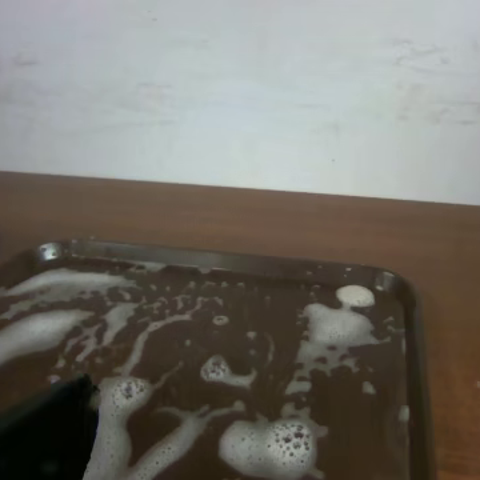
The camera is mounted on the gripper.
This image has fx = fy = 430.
- Before grasping the white foam located at x=32, y=335, should you move the gripper right? Answer yes or no.
- no
- would 51 centimeters of forward travel leave the gripper short of the white foam located at x=32, y=335
Answer yes or no.
- no
